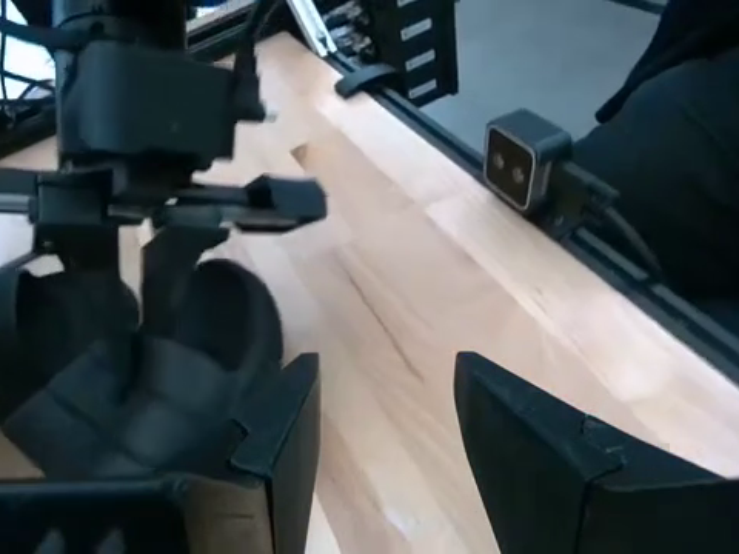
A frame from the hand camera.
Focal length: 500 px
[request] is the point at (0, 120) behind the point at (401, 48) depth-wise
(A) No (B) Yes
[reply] (A) No
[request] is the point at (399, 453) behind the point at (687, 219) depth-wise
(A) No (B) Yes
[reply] (A) No
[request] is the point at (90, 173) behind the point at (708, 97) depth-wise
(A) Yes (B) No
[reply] (B) No
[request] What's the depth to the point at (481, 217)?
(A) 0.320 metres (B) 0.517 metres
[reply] (A) 0.320 metres
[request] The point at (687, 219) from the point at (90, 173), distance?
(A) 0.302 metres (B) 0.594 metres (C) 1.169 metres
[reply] (B) 0.594 metres
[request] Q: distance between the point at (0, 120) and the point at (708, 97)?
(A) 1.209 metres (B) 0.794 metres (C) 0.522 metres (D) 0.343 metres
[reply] (B) 0.794 metres
